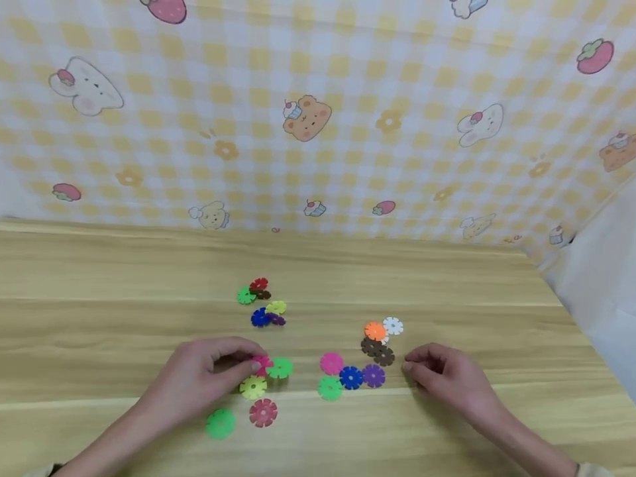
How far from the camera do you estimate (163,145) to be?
0.435 metres

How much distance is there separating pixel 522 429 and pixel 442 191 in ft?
1.249

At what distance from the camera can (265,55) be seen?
349 mm

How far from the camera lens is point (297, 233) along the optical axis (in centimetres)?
59.2

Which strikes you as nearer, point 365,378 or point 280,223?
point 365,378

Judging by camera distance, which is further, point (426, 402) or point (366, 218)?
point (366, 218)

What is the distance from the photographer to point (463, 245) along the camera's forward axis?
0.641 meters

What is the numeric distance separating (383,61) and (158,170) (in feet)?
1.155

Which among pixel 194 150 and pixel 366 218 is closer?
pixel 194 150

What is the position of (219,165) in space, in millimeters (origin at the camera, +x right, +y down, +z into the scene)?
(-147, -120, 464)

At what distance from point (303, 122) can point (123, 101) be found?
0.221 metres

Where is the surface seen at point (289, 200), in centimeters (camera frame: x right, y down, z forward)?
(-4.8, -7.2, 52.9)

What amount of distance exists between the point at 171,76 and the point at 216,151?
10.9 centimetres

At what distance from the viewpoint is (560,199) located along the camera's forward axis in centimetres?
55.8

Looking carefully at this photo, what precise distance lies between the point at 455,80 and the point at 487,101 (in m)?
0.058

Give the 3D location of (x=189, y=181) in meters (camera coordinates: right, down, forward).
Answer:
(-0.199, -0.098, 0.483)

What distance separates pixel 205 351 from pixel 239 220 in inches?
11.57

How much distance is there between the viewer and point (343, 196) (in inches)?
21.15

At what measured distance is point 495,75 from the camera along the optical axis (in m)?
0.384

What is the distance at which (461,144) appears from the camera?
0.453 metres

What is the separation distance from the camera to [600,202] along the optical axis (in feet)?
1.576
